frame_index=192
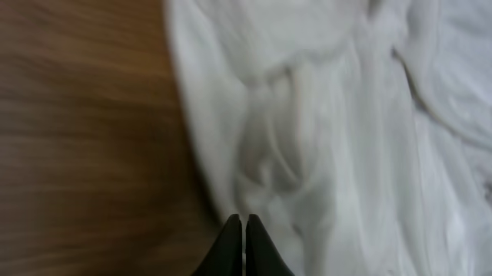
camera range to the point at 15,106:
7.6 centimeters.
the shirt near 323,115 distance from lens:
15.3 centimeters.
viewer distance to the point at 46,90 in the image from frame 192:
8.0 centimeters.
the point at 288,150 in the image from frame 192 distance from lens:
13.9 centimeters.
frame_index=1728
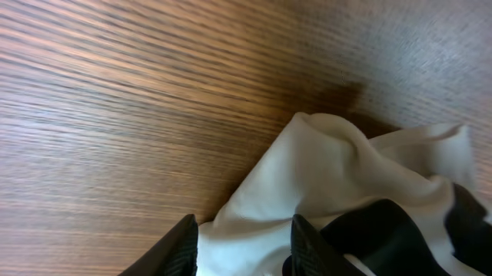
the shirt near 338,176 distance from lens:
10.5 centimeters.
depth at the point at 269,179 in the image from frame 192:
13.4 centimeters.
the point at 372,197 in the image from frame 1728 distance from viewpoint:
10.2 centimeters.
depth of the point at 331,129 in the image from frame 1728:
10.5 centimeters.
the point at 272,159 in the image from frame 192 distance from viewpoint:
13.4 centimeters.
